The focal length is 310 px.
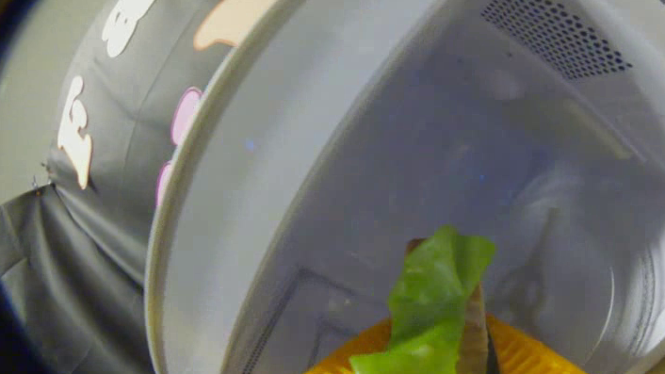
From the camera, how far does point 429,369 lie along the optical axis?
0.067 metres

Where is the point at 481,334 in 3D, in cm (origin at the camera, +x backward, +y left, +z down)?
(-8.6, -4.9, 6.2)

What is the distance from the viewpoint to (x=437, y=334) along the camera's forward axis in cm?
7.7

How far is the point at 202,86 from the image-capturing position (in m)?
0.480

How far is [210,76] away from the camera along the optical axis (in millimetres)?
477

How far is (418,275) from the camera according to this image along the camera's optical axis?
100 millimetres

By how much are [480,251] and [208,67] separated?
55.1 cm

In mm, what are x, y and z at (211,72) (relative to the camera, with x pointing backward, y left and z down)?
(-478, 239, -225)

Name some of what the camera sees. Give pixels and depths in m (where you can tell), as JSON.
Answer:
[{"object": "food", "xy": [427, 351], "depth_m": 0.070}, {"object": "microwave oven", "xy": [360, 126]}]

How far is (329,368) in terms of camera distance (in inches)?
3.56

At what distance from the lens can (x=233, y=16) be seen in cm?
46.6

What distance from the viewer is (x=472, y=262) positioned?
4.02 inches

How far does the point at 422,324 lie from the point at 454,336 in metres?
0.012
